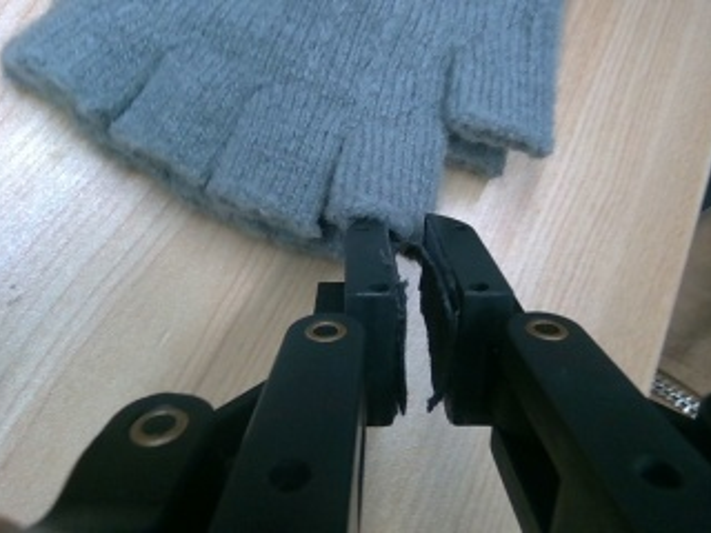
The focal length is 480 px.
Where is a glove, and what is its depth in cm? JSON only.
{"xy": [285, 105], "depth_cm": 11.7}
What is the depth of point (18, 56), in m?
0.105
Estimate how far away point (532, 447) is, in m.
0.074
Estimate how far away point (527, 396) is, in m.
0.067
